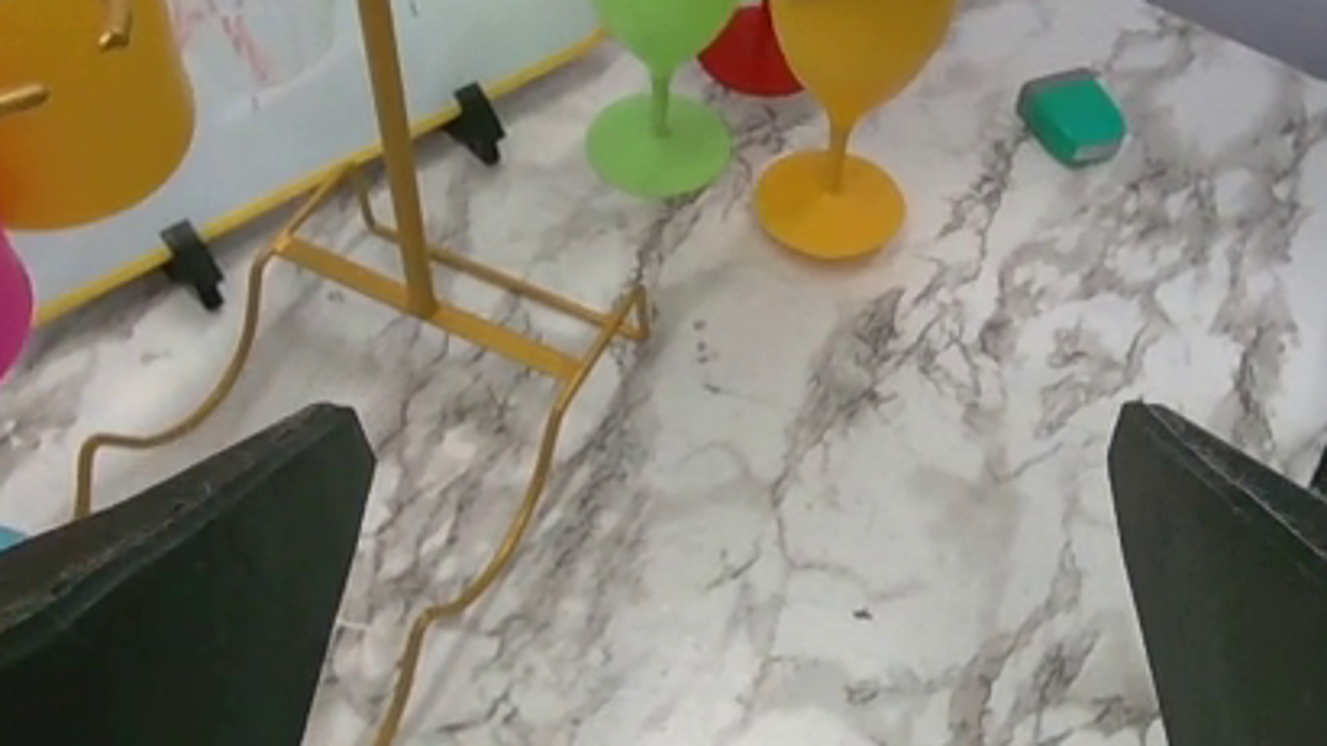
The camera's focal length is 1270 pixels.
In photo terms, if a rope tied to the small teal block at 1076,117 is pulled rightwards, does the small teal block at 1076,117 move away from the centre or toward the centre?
away from the centre
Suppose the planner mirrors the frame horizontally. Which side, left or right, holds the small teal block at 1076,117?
left
